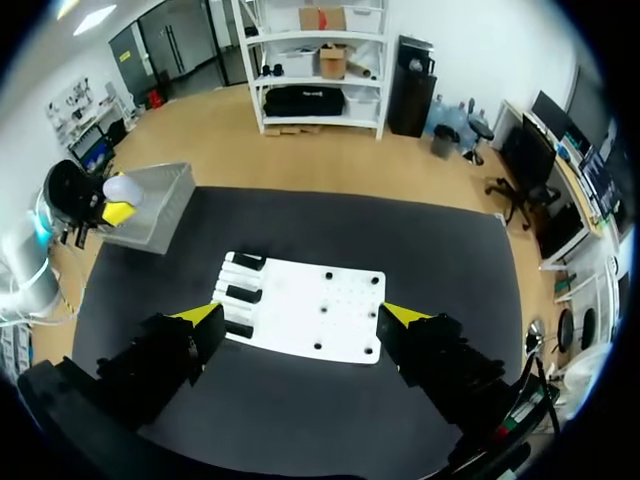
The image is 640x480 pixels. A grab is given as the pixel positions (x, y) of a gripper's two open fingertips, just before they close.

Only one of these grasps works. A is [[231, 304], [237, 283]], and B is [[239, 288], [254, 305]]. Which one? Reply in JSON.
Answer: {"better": "A", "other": "finger_hits_object"}

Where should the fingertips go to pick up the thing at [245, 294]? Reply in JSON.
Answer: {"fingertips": [[244, 308], [249, 285]]}

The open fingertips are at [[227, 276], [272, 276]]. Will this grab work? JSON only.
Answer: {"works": false, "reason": "misses"}

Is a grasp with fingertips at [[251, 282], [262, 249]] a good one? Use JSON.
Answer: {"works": true}

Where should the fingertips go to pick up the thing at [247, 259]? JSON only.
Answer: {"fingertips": [[248, 274], [254, 254]]}

